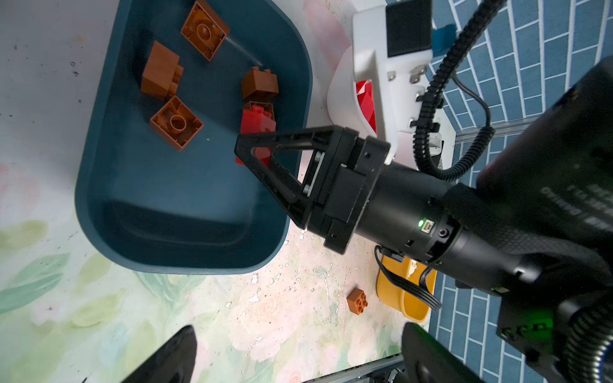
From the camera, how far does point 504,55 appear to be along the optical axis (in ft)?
1.757

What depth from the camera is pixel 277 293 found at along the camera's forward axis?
0.309m

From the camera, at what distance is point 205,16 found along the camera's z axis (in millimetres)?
203

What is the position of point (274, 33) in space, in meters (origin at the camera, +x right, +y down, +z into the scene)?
(-0.025, -0.176, 0.229)

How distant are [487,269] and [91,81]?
1.019 ft

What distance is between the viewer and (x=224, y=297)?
0.259 meters

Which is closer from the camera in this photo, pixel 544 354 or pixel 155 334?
pixel 544 354

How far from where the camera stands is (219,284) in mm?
254

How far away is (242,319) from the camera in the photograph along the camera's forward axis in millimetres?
275

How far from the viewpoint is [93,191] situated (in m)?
0.148

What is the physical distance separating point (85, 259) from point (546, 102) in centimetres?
107.0

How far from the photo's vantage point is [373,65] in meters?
0.143

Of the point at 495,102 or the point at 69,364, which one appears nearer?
the point at 69,364

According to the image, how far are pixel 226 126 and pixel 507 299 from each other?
0.907 feet

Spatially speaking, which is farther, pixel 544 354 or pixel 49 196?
pixel 49 196

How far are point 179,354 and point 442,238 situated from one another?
136 millimetres

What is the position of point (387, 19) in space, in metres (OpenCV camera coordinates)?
(0.056, -0.111, 0.134)
